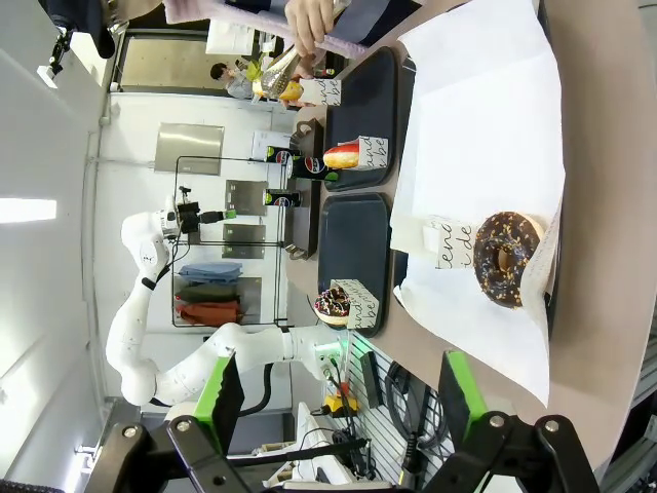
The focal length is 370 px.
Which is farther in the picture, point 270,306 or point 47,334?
point 270,306

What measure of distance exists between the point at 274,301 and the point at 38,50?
4.134 metres

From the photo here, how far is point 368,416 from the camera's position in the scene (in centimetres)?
95.5

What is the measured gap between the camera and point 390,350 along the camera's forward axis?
0.595 m

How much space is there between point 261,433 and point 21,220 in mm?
3091

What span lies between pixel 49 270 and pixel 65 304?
49.5 centimetres

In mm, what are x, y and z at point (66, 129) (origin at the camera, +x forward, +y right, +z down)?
(2919, -2520, -1259)

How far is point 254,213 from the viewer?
4.753 metres

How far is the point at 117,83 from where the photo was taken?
3.809m

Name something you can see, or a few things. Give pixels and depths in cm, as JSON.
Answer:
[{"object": "chocolate donut", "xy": [505, 259], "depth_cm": 31.8}, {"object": "white paper", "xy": [482, 122], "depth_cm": 37.0}]

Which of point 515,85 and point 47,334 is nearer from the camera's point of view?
point 515,85

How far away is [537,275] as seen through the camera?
0.864 feet

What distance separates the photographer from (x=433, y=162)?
0.454 meters

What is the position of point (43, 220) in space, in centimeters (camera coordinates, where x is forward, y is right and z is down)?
(270.3, -251.3, -34.1)

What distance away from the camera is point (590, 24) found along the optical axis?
0.732ft

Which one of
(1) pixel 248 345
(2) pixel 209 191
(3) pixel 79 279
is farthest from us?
(2) pixel 209 191

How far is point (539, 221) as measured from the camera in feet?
0.982

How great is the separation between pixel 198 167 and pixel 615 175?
463.9cm
